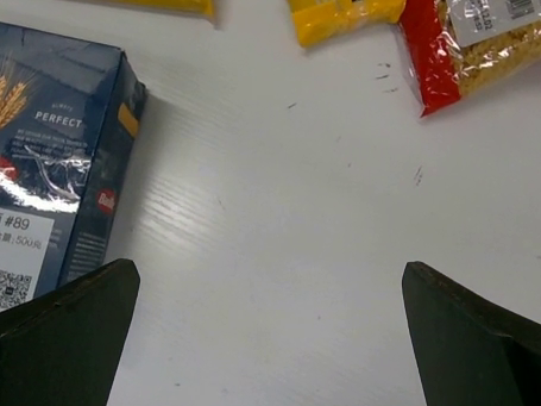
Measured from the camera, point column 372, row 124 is 0.383 m away.
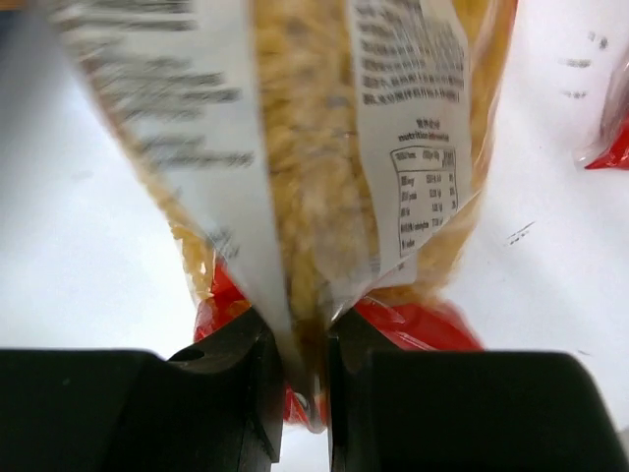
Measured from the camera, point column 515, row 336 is 0.262 m away.
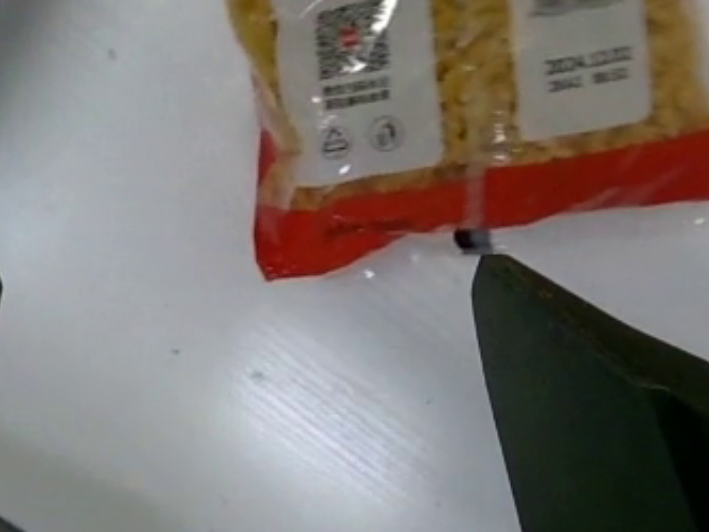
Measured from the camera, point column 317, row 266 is 0.289 m away.
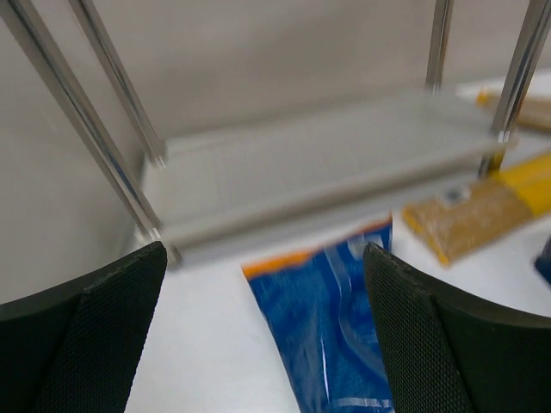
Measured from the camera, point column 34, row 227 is 0.395 m away.
